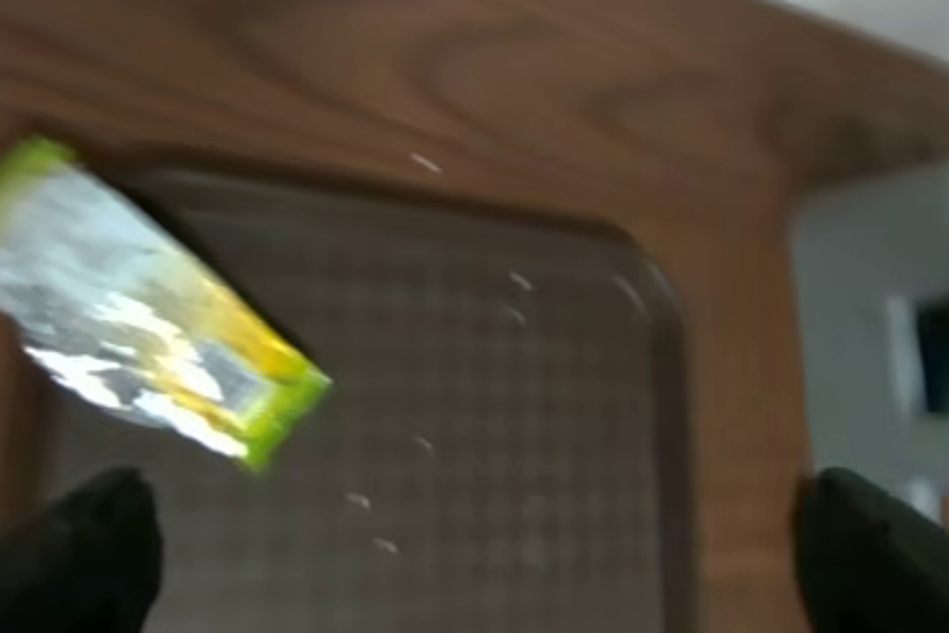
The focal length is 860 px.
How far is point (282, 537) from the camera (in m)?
0.319
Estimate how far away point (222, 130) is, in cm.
34.6
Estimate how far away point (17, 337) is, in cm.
28.8
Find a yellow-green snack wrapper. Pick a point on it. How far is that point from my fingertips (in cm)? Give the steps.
Where the fingertips would meet: pixel (466, 516), depth ≈ 9.5 cm
Yellow-green snack wrapper: pixel (143, 332), depth ≈ 28.4 cm
Ahead = object depth - fingertip depth = 28.4 - 9.5 = 18.9 cm
Right of the fingertips ≈ -10.9 cm
Down from the fingertips ≈ 0.6 cm
Total distance = sqrt(ahead^2 + right^2 + down^2) = sqrt(18.9^2 + (-10.9)^2 + 0.6^2) = 21.8 cm
